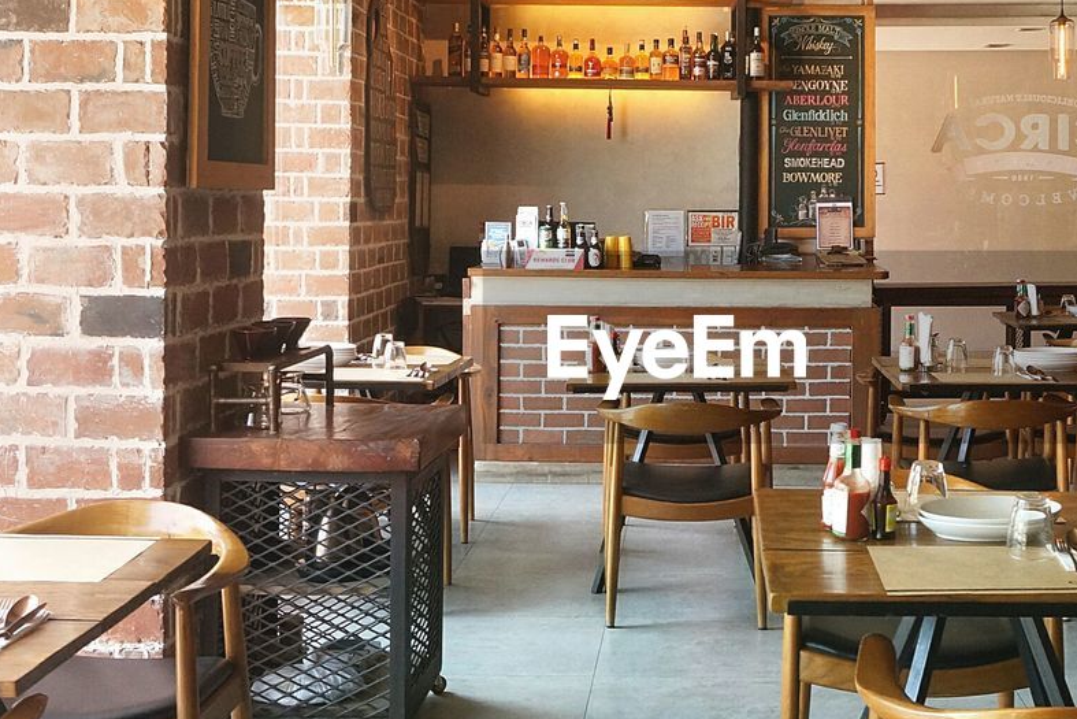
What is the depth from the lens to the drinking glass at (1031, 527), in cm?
272.3
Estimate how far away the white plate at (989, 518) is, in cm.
287.2
